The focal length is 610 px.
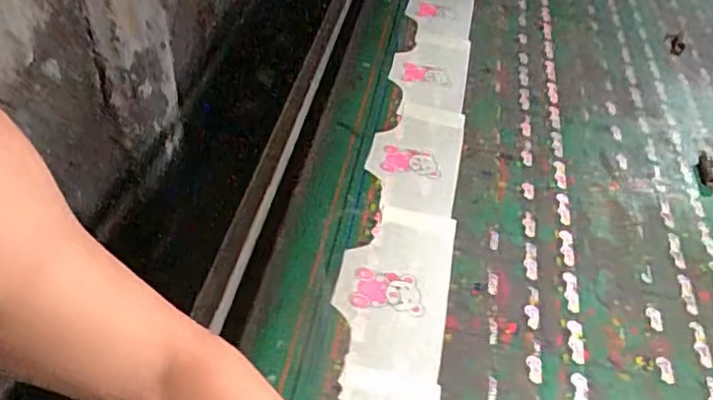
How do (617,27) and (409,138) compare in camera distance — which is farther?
(617,27)

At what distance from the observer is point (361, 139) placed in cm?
92.2

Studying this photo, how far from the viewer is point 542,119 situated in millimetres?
1016

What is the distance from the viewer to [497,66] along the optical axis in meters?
1.129

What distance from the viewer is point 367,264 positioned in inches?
30.47

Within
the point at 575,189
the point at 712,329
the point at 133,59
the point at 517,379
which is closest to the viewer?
the point at 517,379

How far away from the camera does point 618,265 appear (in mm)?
817

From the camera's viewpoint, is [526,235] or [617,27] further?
[617,27]

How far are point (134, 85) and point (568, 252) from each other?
93.4 cm

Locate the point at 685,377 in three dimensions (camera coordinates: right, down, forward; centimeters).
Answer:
(37.1, 20.1, 70.4)

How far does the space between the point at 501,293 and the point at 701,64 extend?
2.612 feet

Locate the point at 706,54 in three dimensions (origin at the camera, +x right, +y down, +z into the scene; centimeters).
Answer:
(71.0, -29.5, 127.4)

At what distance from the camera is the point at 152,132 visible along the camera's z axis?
53.93 inches

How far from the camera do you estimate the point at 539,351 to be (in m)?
0.712

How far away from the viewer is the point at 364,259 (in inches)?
30.68

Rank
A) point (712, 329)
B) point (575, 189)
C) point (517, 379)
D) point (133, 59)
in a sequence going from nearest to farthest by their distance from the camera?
point (517, 379) < point (712, 329) < point (575, 189) < point (133, 59)

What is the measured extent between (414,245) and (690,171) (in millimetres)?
486

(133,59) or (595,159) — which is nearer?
(595,159)

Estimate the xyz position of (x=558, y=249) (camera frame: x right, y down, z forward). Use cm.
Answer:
(27.0, 6.6, 82.9)

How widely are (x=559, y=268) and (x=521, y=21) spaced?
64.5 cm

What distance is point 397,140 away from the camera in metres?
0.945

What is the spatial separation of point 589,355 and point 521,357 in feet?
0.266

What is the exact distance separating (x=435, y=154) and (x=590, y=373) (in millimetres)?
384
